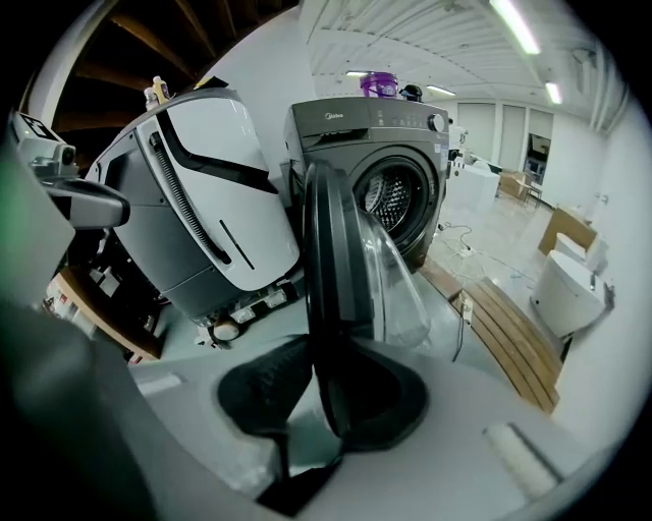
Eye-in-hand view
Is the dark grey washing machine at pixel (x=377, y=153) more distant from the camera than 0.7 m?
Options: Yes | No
No

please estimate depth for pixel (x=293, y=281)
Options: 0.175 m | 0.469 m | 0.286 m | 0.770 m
0.770 m

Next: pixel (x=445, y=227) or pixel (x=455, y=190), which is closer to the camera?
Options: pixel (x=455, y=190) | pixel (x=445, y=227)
pixel (x=445, y=227)

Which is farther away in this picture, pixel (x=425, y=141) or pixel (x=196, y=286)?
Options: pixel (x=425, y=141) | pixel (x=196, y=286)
pixel (x=196, y=286)

